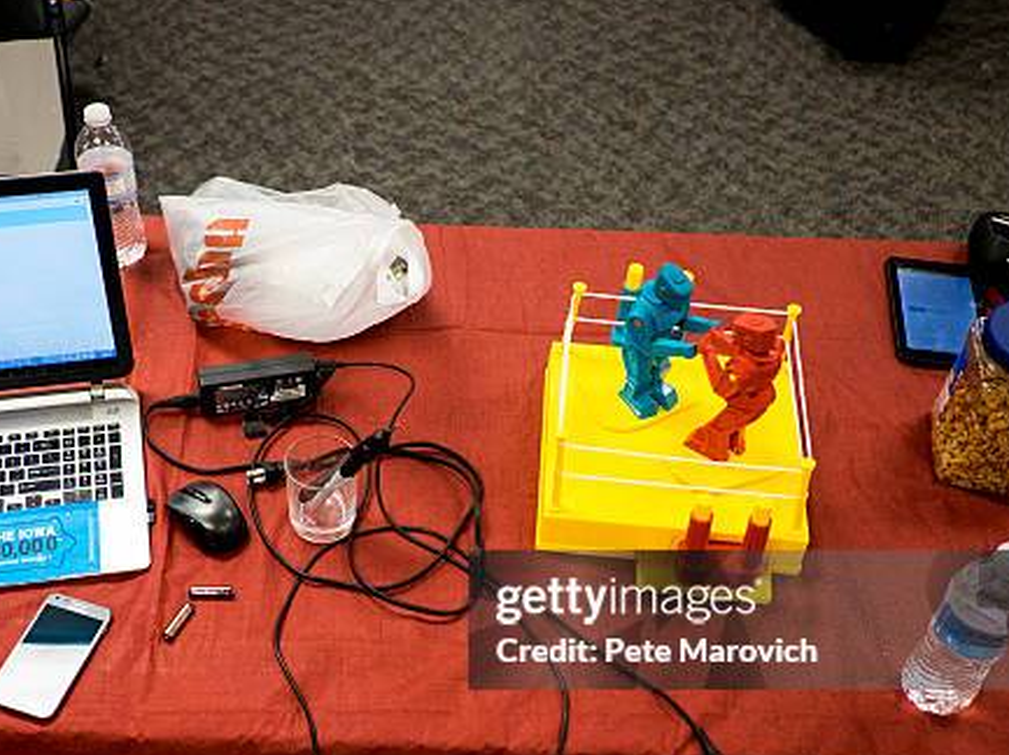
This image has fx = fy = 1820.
1. The white plastic bag is how far from the camera in m? Format: JSON
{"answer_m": 1.98}
2. depth from camera for the toy boxing ring
(Unit: m) Format: JSON
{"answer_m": 1.78}
3. Distance, the toy boxing ring located at (653, 457) to the spot at (534, 683) in m? Format: JSON
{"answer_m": 0.26}
4. Along the viewing direction, how far away is the snack container in m? Format: JSON
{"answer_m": 1.77}
5. What distance is the spot at (462, 600) from the camera at in m? Format: JSON
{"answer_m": 1.76}
